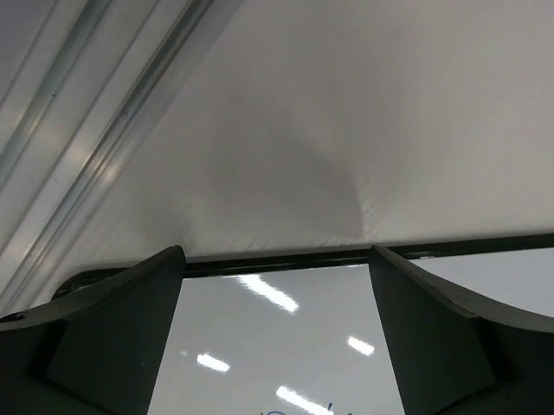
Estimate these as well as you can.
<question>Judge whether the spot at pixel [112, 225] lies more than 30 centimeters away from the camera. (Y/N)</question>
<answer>N</answer>
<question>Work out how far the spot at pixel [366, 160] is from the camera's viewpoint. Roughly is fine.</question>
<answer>15 centimeters</answer>
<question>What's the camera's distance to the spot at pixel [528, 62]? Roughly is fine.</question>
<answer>14 centimeters</answer>
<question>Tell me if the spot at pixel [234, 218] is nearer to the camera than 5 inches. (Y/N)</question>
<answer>N</answer>
